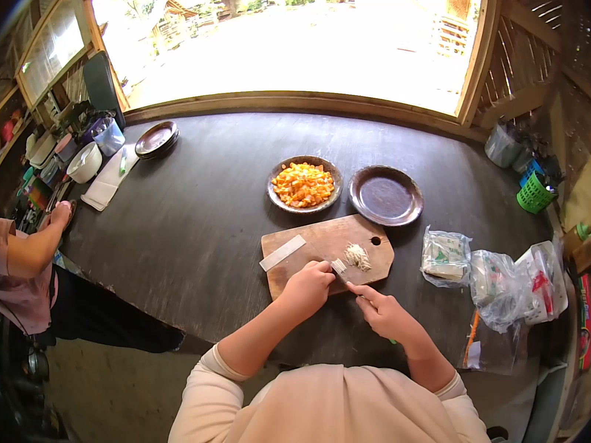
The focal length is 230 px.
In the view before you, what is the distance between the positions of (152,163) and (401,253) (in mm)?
837

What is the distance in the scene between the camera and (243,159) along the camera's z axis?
663 mm

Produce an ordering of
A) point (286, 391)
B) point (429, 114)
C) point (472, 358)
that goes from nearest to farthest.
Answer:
point (286, 391) < point (472, 358) < point (429, 114)

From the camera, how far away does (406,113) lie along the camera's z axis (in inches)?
27.51

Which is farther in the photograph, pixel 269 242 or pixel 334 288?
pixel 269 242

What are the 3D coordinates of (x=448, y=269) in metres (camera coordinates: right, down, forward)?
(0.318, 0.101, 0.393)

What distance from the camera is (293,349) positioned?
15.03 inches

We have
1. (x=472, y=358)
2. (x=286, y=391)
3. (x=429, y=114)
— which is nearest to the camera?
(x=286, y=391)

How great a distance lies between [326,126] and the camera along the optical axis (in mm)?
718

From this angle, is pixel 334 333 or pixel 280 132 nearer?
pixel 334 333

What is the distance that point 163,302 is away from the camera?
1.435 ft

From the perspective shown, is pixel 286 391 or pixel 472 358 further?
pixel 472 358

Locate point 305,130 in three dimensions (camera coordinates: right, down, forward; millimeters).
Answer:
(33, -302, 716)

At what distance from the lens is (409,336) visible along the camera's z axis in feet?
0.990

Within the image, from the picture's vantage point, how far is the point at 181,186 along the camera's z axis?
2.058ft

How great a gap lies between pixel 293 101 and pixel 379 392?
2.923 ft

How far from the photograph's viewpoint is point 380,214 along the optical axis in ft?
1.646

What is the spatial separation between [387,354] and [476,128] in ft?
2.949

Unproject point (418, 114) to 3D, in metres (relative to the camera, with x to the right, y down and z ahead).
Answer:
(0.454, -0.398, 0.694)

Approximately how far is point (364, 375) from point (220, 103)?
3.381 feet

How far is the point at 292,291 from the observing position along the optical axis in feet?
1.136

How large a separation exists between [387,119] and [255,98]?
52.1 centimetres

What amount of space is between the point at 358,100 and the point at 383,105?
0.318 feet
